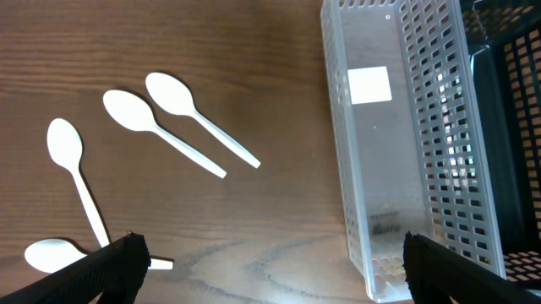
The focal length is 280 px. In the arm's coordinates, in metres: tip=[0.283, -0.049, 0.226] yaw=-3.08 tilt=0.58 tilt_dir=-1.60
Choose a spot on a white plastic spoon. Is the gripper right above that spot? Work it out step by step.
White plastic spoon: pixel (51, 253)
Where the gripper would land: (259, 203)
Error right in the picture: about -0.237 m
Error up in the picture: about -0.060 m
Picture right, in the arm's axes = (cos(yaw), sin(yaw)) = (cos(-3.08), sin(-3.08)) = (-0.998, -0.062)
Picture up, in the arm's axes = (-sin(yaw), cos(yaw)) = (0.062, -0.998)
Move = error right * picture right + error up * picture up = -0.237 * (-0.998, -0.062) + (-0.060) * (0.062, -0.998) = (0.233, 0.075) m
New position = tip + move = (0.283, -0.049) + (0.233, 0.075) = (0.516, 0.026) m
Distance to move = sqrt(0.233^2 + 0.075^2) = 0.245 m
Lined up (within 0.02 m)? 0.245 >= 0.02, so no
